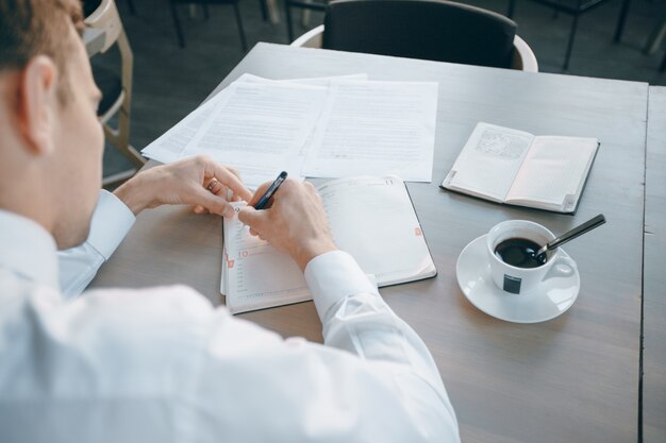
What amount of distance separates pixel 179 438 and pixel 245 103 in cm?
86

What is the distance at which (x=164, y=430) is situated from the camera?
0.40m

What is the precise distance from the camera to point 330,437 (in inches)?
17.8

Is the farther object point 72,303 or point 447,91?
point 447,91

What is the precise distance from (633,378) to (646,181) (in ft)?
1.32

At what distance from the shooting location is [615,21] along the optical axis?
3043 millimetres

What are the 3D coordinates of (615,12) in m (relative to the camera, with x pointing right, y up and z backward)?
(1.63, 1.21, -3.11)

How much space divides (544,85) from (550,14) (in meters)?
2.36

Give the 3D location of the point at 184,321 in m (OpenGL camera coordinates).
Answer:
(-0.12, -0.08, -0.43)

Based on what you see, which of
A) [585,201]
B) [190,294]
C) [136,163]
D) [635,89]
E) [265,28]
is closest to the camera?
[190,294]

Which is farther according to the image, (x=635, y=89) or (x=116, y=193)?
(x=635, y=89)

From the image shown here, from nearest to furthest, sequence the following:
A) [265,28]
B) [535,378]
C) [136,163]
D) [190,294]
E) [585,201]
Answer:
[190,294]
[535,378]
[585,201]
[136,163]
[265,28]

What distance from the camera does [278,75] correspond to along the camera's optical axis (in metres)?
1.24

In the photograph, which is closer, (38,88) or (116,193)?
(38,88)

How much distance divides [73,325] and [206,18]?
3.38 meters

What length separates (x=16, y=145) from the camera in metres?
0.46

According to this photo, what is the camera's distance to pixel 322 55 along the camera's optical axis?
129 cm

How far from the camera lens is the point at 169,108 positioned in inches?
106

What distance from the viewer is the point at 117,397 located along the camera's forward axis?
0.39 meters

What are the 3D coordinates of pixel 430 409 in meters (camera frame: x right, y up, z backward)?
(0.11, -0.21, -0.59)

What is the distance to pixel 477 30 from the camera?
1352 millimetres

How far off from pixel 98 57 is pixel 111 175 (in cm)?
133

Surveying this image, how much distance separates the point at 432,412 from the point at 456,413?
0.07 m
